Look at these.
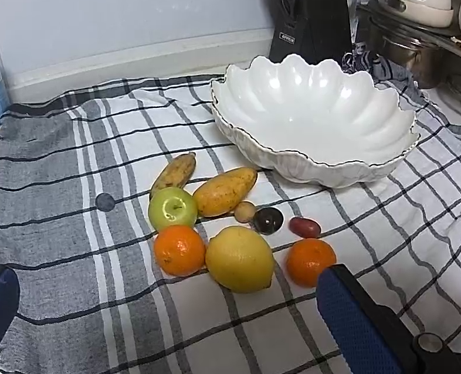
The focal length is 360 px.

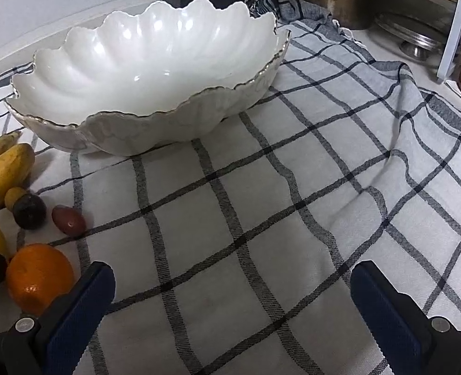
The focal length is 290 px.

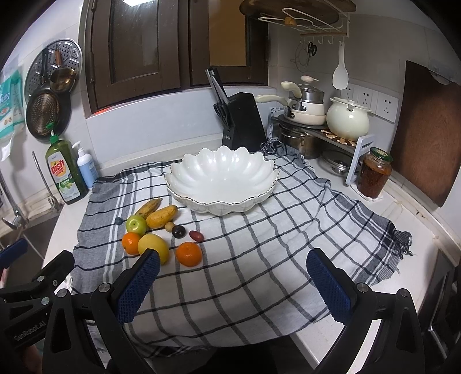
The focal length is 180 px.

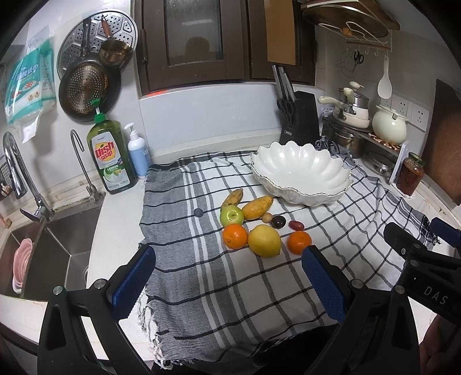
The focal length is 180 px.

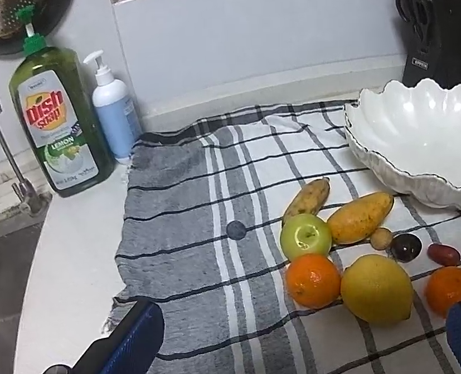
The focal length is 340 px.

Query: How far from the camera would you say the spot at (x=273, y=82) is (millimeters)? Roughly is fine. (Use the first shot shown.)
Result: 556
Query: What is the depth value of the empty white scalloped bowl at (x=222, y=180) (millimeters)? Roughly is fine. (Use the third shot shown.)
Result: 515
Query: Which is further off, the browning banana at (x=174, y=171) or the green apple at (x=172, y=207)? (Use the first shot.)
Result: browning banana
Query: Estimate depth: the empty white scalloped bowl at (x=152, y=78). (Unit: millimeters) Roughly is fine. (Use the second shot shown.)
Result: 310
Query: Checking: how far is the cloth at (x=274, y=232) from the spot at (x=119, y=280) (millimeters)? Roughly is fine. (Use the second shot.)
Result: 105
